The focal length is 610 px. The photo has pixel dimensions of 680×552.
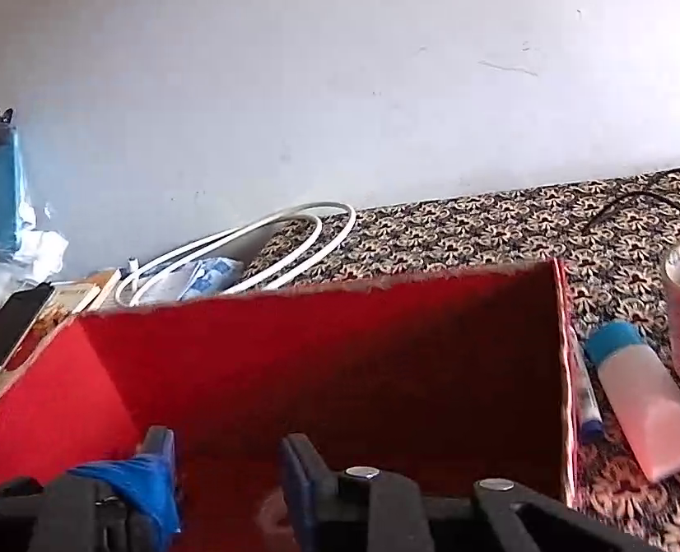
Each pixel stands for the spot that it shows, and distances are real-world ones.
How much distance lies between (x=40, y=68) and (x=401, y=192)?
525 millimetres

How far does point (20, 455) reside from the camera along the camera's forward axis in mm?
298

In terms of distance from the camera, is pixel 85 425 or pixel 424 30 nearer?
pixel 85 425

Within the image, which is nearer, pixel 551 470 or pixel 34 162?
pixel 551 470

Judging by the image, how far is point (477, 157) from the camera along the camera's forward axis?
64.5 cm

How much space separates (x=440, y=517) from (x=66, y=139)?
0.859 m

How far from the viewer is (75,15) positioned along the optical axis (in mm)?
692

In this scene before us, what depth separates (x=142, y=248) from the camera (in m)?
0.865

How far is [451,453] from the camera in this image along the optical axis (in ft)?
1.098

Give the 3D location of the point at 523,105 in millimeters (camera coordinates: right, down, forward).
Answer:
(194, -174, 599)

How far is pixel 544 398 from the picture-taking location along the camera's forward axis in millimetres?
300

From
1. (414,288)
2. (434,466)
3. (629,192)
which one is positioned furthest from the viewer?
(629,192)

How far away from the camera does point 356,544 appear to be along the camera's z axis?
0.287 feet

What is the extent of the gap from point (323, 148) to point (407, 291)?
1.425ft

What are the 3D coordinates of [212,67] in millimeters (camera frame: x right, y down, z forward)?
(-144, -247, 683)

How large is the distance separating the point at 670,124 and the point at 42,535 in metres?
0.645

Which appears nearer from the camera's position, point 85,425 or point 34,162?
point 85,425

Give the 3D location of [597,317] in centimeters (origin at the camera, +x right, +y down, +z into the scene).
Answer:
(18.8, 2.8, 41.7)

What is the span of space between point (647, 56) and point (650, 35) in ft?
0.070

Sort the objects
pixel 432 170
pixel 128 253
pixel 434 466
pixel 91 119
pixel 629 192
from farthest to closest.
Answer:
1. pixel 128 253
2. pixel 91 119
3. pixel 432 170
4. pixel 629 192
5. pixel 434 466

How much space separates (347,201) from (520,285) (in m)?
0.463

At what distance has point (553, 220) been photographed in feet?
1.817

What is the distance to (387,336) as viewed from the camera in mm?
310
